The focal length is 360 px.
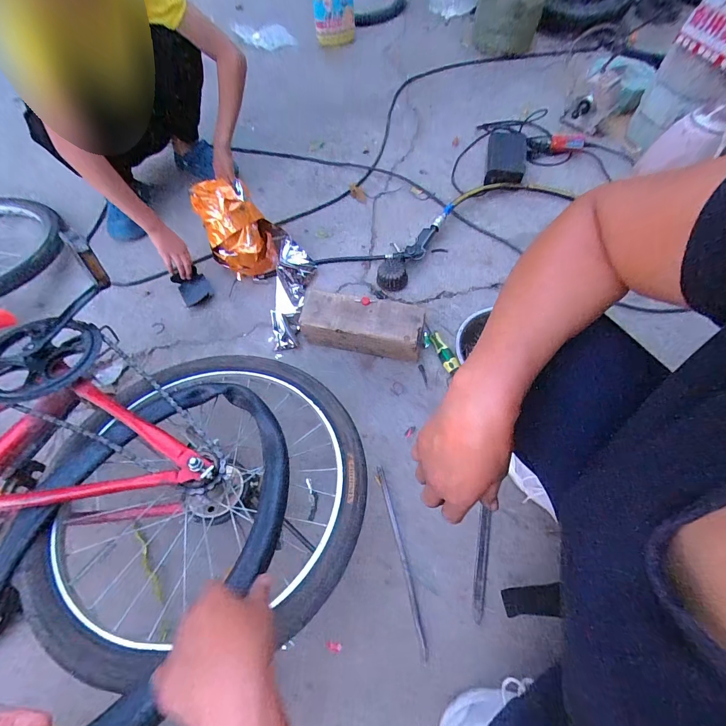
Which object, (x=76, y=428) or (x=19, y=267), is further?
(x=19, y=267)

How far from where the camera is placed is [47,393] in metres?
0.566

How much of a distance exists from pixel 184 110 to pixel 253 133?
0.727 feet

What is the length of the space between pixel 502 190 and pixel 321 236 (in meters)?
0.510

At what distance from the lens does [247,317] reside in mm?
822

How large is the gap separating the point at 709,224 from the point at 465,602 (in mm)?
592

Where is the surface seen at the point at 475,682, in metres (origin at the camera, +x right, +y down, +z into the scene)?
(0.168, 0.475, 0.530)

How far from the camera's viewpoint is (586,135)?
3.493ft

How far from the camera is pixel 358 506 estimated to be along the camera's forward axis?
51.5 centimetres

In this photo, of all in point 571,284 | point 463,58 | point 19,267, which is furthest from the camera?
point 463,58

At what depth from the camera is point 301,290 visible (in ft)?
2.776

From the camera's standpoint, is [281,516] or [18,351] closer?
[281,516]

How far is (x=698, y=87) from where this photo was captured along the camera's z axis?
873 millimetres

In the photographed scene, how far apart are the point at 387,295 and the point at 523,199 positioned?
482mm

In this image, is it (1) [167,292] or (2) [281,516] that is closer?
(2) [281,516]

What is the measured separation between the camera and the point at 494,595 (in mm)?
575

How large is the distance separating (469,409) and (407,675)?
520 mm

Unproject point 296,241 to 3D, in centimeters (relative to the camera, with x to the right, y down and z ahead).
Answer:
(-16.5, -30.1, 88.5)

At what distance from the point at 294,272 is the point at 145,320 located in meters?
0.366

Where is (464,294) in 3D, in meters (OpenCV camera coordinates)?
(0.245, -0.166, 0.859)

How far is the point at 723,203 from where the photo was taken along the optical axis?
0.732 feet

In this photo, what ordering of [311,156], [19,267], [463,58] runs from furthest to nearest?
[463,58] > [311,156] > [19,267]

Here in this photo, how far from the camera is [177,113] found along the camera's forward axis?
0.898 m
